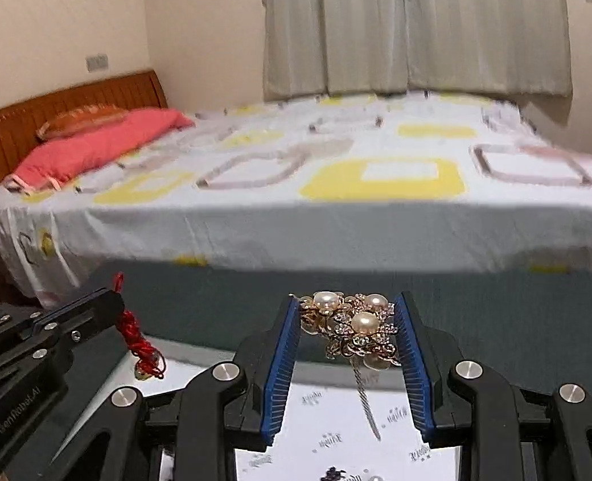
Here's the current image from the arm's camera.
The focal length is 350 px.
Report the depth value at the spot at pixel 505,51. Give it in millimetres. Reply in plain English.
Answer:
1284 mm, roughly.
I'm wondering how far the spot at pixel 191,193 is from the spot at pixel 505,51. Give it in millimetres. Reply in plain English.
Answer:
roughly 1581 mm
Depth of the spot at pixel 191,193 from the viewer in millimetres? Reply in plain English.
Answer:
667 mm.
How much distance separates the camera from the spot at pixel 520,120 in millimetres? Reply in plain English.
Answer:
1122 mm or so.
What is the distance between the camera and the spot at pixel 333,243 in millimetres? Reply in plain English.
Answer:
500 mm from the camera.
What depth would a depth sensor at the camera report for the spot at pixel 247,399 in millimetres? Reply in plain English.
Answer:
Approximately 73 mm.
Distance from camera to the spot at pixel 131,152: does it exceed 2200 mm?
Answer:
Nope.
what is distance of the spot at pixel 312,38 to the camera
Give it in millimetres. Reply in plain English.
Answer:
Looks like 1614 mm.
